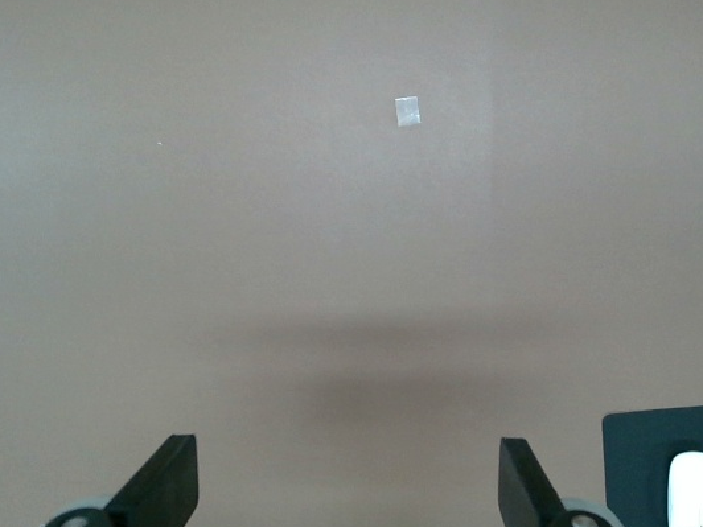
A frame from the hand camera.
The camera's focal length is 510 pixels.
Seen from the camera, the spot at pixel [45, 159] lies further off than the spot at pixel [658, 75] by about three inches.
The spot at pixel [423, 136] appears at a camera distance of twenty-two inches.
In camera coordinates, the spot at pixel [321, 328] has a depth of twenty-three inches.
The spot at pixel [451, 188] sits twenty-two inches from the camera.
The spot at pixel [379, 93] and the spot at pixel [658, 75] sit about twelve inches from each other.
The range from the camera to the spot at pixel [379, 93] is twenty-two inches.
